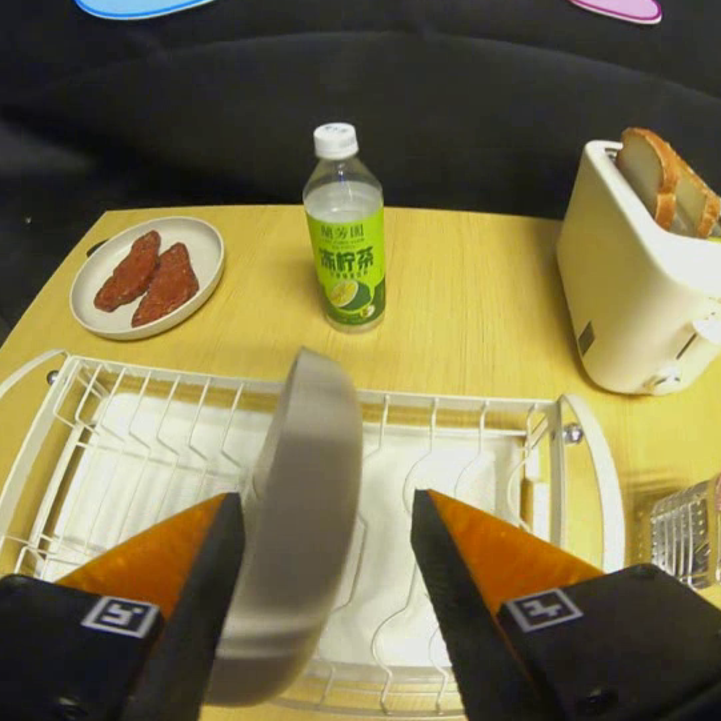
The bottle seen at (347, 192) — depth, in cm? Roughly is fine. It's roughly 30 centimeters from the lens.
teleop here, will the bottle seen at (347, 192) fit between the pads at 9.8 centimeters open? Yep.
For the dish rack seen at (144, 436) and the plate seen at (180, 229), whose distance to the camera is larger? Farther: the plate
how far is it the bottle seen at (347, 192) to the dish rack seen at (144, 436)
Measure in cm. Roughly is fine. Somewhere around 29 centimeters.
